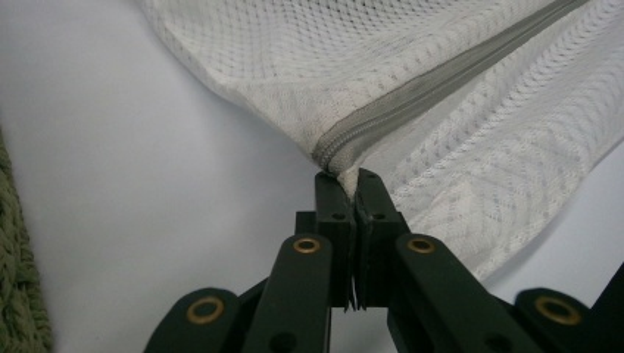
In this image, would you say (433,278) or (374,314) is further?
(374,314)

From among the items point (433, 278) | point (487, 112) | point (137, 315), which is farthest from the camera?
point (487, 112)

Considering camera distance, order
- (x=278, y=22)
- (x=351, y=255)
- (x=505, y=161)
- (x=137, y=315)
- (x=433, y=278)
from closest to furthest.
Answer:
1. (x=433, y=278)
2. (x=351, y=255)
3. (x=137, y=315)
4. (x=505, y=161)
5. (x=278, y=22)

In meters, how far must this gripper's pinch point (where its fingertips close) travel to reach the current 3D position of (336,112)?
0.031

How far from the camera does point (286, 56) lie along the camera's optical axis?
0.615ft

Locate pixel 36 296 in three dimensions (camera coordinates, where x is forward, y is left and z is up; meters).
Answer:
(0.106, 0.092, -0.040)

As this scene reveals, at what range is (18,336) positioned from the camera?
90mm

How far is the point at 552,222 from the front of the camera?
131 millimetres

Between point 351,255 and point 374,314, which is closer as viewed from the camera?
point 351,255

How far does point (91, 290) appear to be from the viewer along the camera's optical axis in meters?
0.112

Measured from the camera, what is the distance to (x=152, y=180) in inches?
5.58

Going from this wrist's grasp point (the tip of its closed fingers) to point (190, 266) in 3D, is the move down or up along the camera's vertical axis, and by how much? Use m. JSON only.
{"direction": "down", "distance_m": 0.026}

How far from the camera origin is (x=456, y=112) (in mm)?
147

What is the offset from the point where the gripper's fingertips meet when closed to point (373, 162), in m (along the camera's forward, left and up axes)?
(0.004, -0.013, 0.013)

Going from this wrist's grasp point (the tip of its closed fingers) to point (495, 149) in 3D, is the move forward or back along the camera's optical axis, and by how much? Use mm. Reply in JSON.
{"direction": "forward", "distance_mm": 29}

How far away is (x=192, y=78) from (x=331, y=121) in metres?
0.122

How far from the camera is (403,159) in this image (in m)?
0.121

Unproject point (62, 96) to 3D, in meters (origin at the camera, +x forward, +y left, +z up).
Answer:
(0.171, 0.135, 0.044)

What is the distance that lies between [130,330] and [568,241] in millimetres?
174

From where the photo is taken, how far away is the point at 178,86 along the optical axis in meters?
0.180

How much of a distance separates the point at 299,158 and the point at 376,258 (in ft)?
0.274

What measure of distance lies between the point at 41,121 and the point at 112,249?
9.0 centimetres

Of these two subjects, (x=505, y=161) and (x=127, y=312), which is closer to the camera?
(x=127, y=312)

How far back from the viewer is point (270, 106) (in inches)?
4.85

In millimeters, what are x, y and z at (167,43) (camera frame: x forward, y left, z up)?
(198, 91, 83)

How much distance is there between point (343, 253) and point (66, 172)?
0.135 metres

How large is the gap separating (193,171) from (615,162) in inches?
8.24
